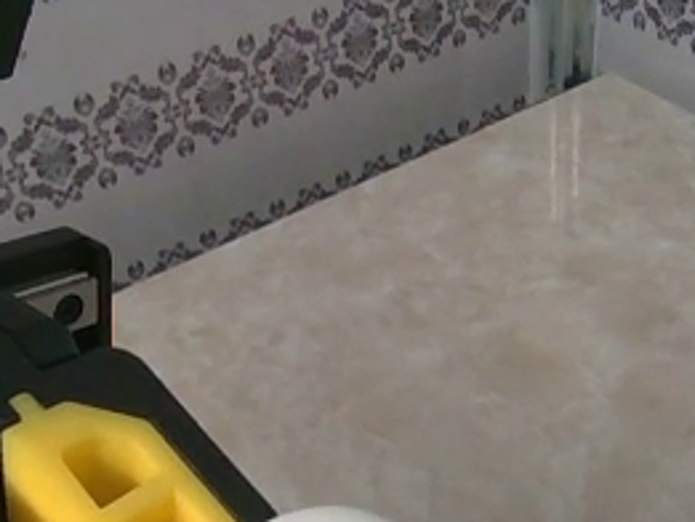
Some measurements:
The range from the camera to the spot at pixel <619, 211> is 700 mm.
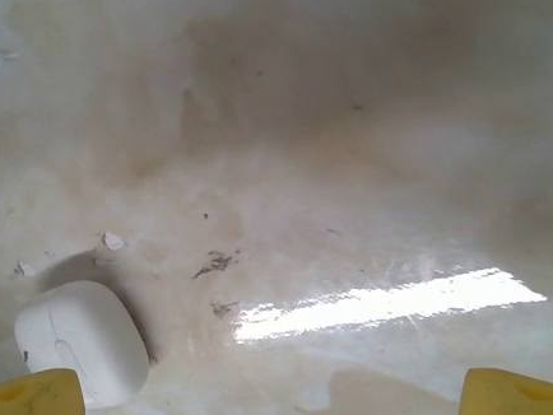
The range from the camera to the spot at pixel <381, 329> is 141 mm.
